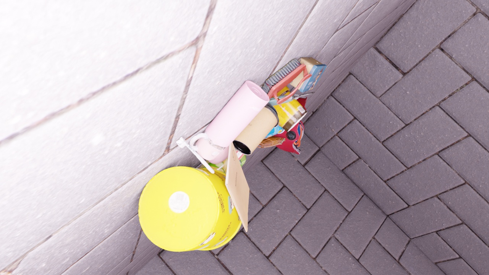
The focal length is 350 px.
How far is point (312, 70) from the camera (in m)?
1.010
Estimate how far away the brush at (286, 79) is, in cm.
90.7
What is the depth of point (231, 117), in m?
0.732
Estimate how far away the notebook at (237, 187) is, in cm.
92.5
